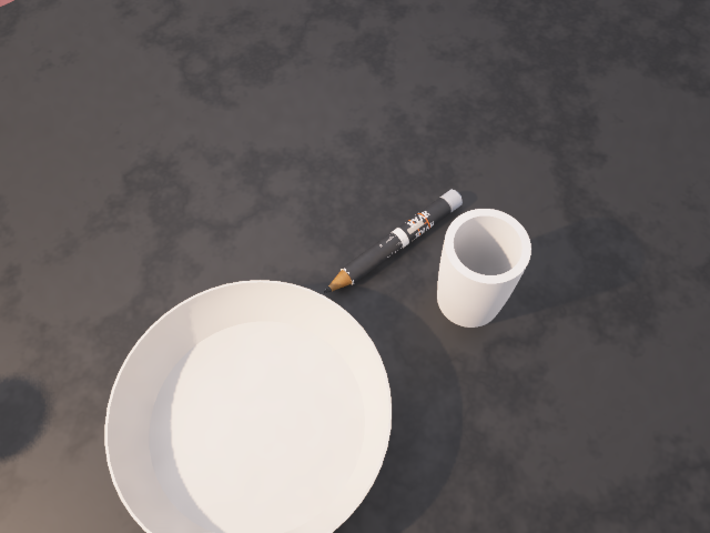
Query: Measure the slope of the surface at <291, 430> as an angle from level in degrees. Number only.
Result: 0
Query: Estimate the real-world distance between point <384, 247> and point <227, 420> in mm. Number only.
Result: 125
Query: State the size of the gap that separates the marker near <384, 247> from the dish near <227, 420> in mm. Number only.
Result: 21
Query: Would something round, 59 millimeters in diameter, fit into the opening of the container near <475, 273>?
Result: no
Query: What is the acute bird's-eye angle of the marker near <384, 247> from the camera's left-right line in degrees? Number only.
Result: 39
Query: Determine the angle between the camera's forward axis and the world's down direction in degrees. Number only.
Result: 27
